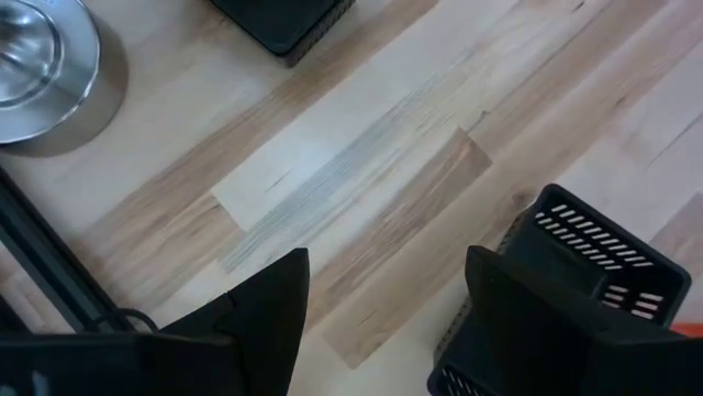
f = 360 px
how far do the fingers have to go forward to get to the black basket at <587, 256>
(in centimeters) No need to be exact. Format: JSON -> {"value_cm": 15}
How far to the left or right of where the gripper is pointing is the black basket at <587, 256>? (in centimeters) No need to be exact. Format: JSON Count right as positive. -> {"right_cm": 17}
